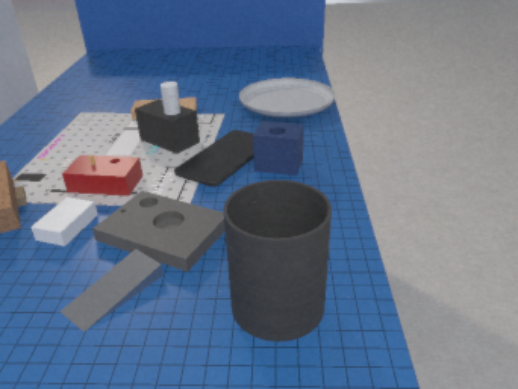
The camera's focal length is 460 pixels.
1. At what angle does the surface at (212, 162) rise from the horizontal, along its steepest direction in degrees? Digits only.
0
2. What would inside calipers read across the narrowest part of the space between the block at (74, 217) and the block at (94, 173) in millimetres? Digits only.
39
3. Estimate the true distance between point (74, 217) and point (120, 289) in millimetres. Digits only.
136
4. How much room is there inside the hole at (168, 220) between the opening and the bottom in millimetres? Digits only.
10
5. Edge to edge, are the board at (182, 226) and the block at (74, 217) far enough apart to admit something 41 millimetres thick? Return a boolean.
false
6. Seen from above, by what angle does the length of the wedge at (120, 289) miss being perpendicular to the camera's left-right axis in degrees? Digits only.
40
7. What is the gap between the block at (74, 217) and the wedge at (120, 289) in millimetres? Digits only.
86
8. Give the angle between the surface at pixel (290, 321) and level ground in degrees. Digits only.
90
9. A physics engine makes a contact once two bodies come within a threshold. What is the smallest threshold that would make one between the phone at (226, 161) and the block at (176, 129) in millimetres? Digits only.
29
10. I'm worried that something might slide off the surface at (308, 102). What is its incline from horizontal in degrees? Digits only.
6
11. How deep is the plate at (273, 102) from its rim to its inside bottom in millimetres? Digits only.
16
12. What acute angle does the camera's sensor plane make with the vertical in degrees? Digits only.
32
